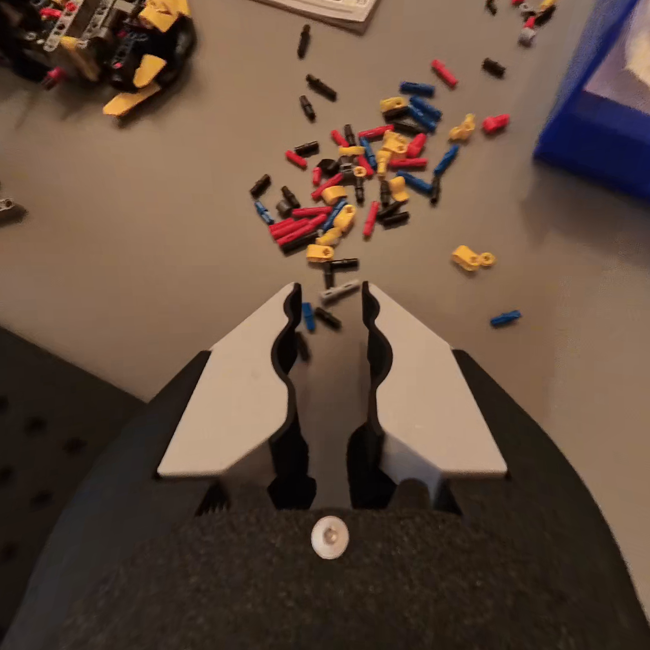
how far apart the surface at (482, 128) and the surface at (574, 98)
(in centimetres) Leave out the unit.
7

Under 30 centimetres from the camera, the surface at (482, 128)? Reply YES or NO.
YES

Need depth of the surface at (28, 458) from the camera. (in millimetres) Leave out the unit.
151

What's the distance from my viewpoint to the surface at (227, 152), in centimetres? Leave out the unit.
21

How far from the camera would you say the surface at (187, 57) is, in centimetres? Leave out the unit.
22

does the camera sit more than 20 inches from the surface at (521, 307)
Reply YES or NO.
NO

